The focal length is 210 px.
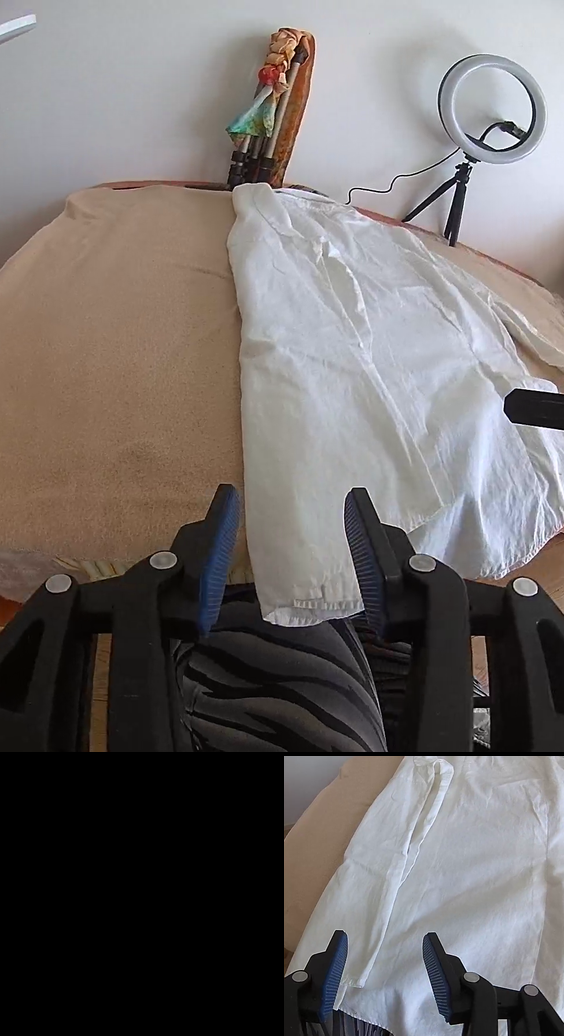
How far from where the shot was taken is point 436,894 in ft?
0.622

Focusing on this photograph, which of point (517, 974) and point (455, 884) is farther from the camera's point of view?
point (455, 884)

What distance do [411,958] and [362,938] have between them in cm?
5.4

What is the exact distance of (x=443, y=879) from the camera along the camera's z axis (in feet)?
0.643

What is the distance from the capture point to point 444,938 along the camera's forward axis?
16.7cm

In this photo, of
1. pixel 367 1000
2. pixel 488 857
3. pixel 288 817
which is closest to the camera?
pixel 367 1000

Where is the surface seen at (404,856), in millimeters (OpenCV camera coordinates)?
(-20, -42, 218)

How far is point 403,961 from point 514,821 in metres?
0.176

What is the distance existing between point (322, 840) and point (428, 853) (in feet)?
0.717

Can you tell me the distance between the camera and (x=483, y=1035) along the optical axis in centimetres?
5.3

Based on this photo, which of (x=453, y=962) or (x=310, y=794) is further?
(x=310, y=794)

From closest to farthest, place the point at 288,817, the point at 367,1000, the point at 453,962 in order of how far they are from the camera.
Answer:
the point at 453,962 → the point at 367,1000 → the point at 288,817

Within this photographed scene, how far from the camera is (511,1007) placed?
0.072 metres

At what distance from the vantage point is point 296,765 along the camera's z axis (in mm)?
706

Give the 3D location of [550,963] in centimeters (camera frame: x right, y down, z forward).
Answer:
(9.7, 5.0, 13.0)

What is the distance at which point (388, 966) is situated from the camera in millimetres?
167

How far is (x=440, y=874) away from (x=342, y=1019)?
0.209 meters

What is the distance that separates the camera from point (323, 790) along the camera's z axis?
466 mm

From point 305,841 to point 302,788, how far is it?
0.790 meters

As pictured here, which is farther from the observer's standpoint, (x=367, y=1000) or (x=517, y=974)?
(x=367, y=1000)

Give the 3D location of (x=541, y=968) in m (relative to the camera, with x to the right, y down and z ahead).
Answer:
(0.090, 0.054, 0.132)

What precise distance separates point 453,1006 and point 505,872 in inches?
5.42

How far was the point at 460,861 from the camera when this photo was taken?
0.654 ft
